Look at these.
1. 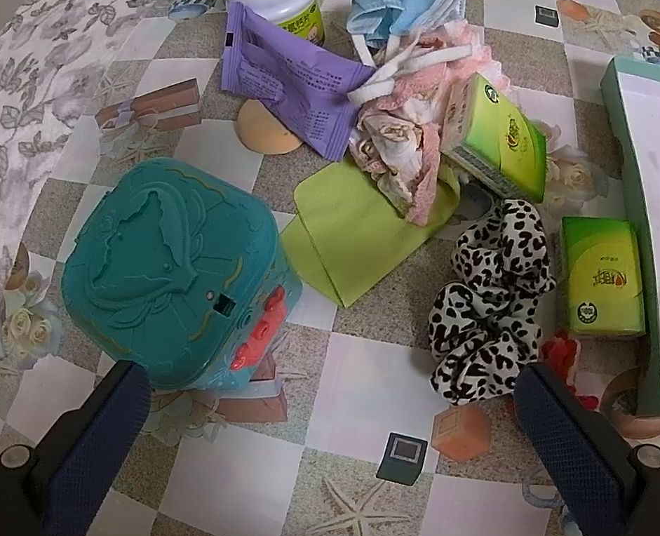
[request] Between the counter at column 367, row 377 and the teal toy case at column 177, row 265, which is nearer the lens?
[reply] the teal toy case
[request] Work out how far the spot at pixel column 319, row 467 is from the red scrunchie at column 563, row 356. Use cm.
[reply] approx. 12.9 cm
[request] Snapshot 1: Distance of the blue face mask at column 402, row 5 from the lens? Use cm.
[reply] approx. 21.1 cm
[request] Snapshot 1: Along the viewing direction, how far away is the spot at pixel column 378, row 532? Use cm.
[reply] approx. 18.4 cm
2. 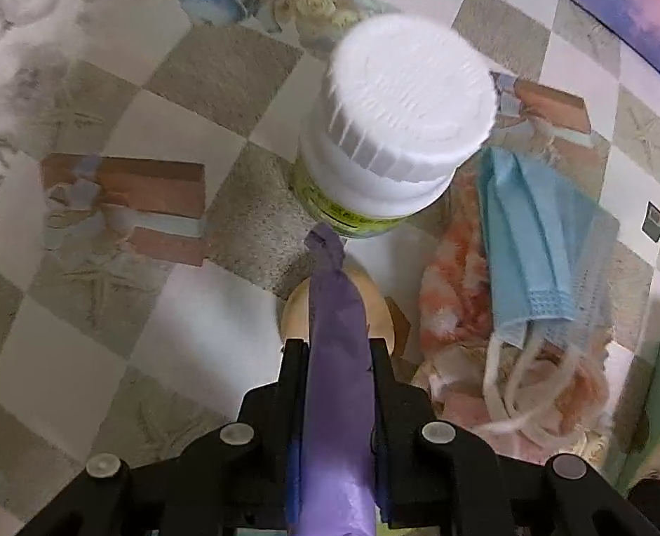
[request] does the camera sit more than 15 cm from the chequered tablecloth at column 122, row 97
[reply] yes
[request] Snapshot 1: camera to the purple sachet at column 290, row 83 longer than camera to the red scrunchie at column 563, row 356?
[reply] yes
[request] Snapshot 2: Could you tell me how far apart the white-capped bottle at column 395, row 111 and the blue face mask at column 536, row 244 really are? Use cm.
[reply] approx. 8.2 cm
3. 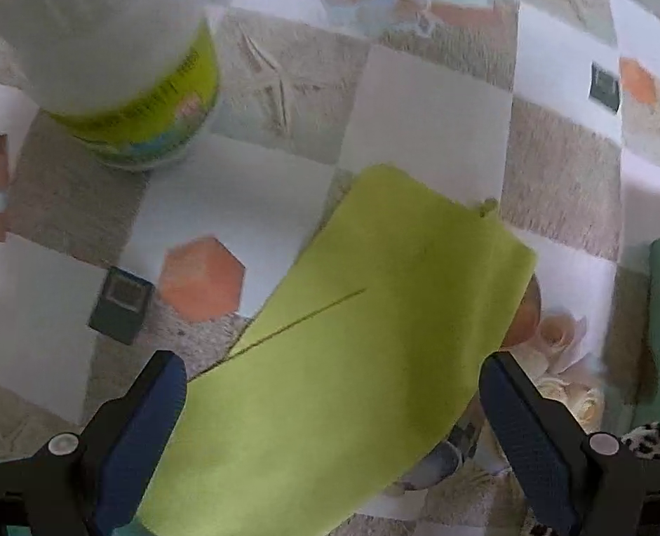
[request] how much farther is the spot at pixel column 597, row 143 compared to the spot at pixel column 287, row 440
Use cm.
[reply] approx. 2.8 cm
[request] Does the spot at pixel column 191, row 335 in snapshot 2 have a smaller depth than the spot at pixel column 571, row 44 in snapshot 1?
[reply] yes
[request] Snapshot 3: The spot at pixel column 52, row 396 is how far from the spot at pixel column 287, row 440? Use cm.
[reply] approx. 9.2 cm
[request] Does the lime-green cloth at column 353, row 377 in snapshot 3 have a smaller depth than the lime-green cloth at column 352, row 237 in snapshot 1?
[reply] yes
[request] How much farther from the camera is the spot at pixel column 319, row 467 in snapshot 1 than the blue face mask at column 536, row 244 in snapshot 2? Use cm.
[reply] 4.9 cm
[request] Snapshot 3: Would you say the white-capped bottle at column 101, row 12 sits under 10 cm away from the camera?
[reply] yes
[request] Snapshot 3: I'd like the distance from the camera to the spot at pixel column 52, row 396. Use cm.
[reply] approx. 13.6 cm
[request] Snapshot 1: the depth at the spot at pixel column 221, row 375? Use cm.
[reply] approx. 17.5 cm
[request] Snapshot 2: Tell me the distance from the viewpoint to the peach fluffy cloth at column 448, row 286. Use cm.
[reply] approx. 18.6 cm
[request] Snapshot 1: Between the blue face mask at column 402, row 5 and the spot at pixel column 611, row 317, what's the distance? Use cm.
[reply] approx. 20.4 cm
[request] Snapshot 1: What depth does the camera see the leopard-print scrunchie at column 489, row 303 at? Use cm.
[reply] approx. 19.1 cm
